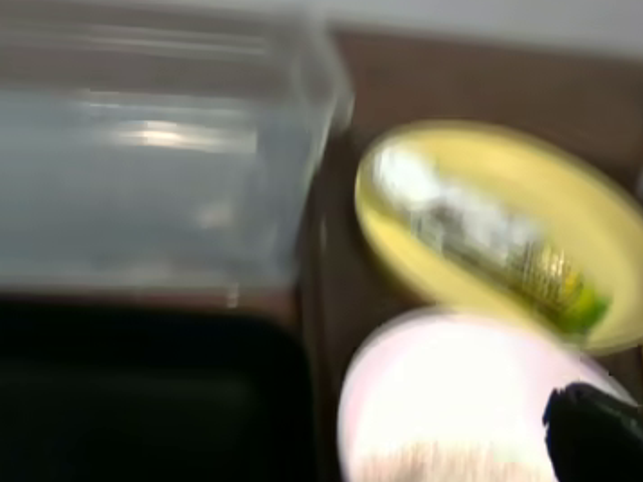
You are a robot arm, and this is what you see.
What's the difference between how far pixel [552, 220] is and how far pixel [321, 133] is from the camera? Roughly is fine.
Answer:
0.14 metres.
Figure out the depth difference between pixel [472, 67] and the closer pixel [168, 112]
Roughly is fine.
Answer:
0.33 metres.
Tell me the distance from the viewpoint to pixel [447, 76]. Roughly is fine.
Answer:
0.54 metres.
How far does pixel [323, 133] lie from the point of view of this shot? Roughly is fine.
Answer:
0.25 metres.
